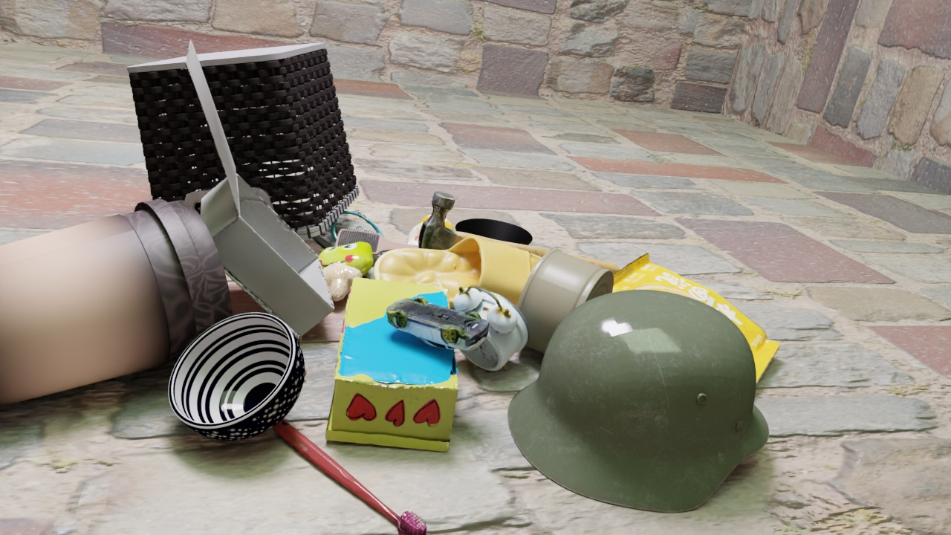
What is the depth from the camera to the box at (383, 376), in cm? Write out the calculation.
Edge pixels: (393, 281), (394, 447)
Actual size parallel to the image plane ≈ 17.6 cm
Size in pixels = √((394 − 393)² + (447 − 281)²) = 166 px
Focal length ≈ 680 px
Distance = focal length × actual size / size in pixels = 680 × 17.6 / 166 = 72.1 cm
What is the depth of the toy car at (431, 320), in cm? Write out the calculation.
Edge pixels: (386, 308), (484, 340)
Actual size parallel to the image plane ≈ 10.3 cm
Size in pixels = √((484 − 386)² + (340 − 308)²) = 103 px
Distance = focal length × actual size / size in pixels = 680 × 10.3 / 103 = 68.0 cm
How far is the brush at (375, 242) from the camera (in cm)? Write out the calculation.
Edge pixels: (339, 230), (415, 247)
Actual size parallel to the image plane ≈ 11.3 cm
Size in pixels = √((415 − 339)² + (247 − 230)²) = 78 px
Distance = focal length × actual size / size in pixels = 680 × 11.3 / 78 = 98.5 cm
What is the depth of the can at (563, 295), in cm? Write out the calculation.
Edge pixels: (526, 345), (611, 270)
Actual size parallel to the image plane ≈ 13.7 cm
Size in pixels = √((611 − 526)² + (345 − 270)²) = 113 px
Distance = focal length × actual size / size in pixels = 680 × 13.7 / 113 = 82.4 cm
